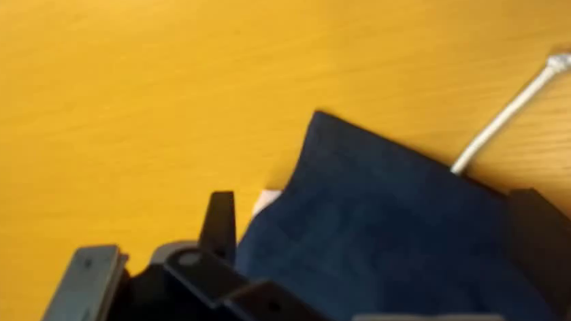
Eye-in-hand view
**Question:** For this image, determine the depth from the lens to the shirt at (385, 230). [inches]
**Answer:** 12.0 in

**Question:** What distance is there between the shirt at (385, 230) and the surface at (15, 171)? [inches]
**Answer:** 16.1 in

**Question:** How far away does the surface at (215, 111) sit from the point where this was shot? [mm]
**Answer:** 373 mm

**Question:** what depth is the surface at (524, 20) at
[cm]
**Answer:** 26.3 cm

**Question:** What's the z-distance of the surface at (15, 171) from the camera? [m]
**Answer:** 0.523 m

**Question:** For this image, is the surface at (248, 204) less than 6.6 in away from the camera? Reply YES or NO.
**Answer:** NO

